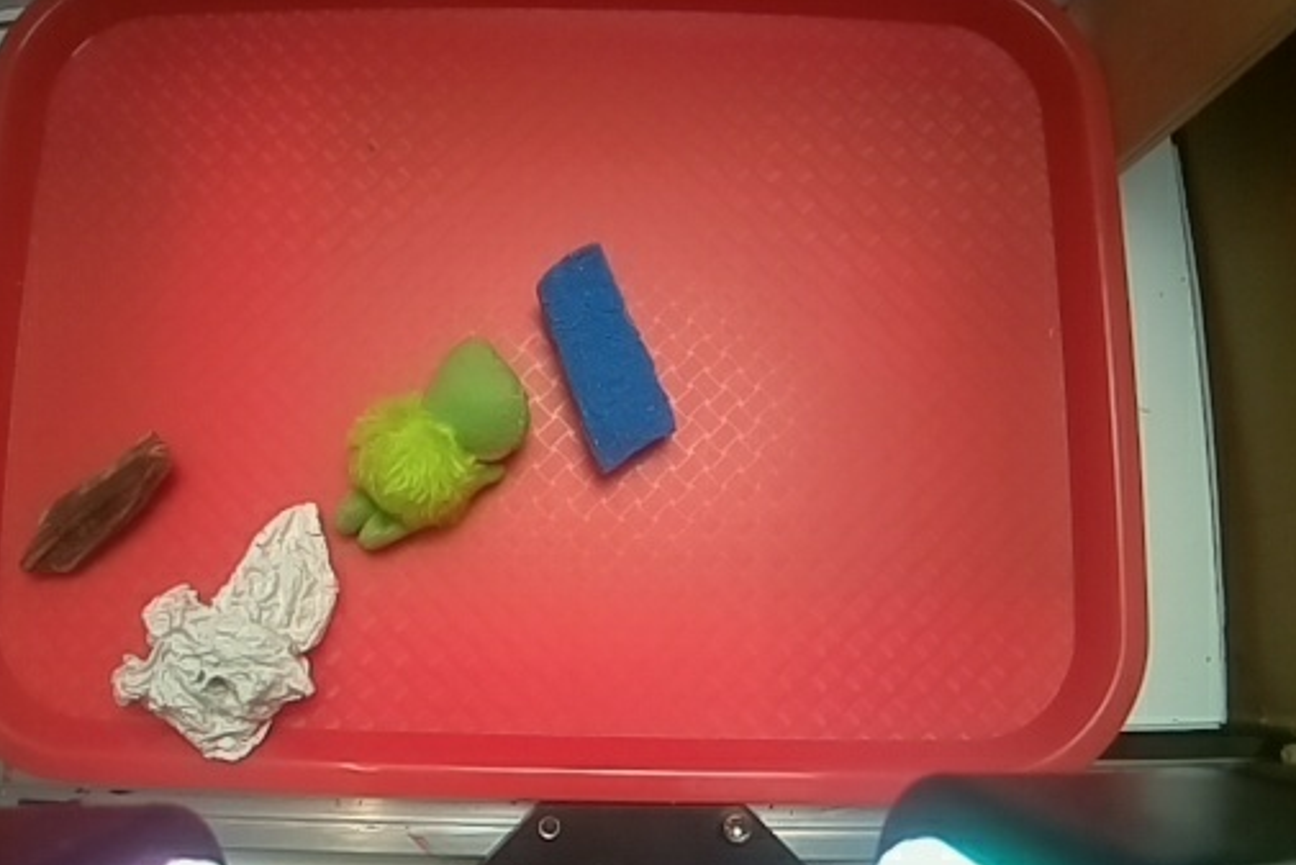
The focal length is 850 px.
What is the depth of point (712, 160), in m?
0.335
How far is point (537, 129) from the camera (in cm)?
33.7
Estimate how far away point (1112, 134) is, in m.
0.321
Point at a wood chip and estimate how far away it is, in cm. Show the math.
Position in the image: (101, 504)
Edges: (78, 488), (118, 535)
Span in pixels = √((118 - 78)² + (535 - 488)²) = 62 px
True span ≈ 2.3 cm
Depth = focal length · true span / span in pixels = 850 · 2.3 / 62 = 31.5 cm
